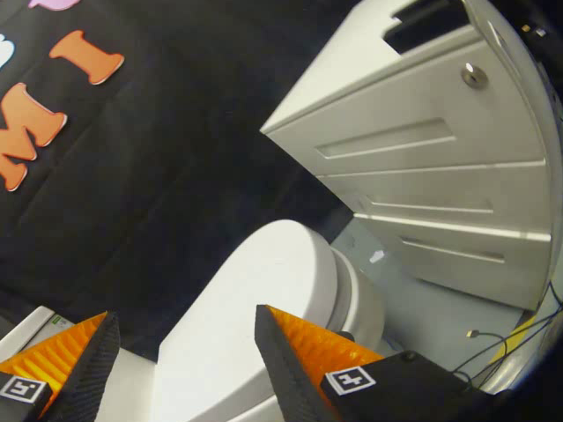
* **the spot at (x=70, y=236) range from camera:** 0.846 metres
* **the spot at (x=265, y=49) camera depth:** 0.951 metres
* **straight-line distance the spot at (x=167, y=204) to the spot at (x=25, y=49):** 0.931 metres
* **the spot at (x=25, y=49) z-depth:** 0.593 metres
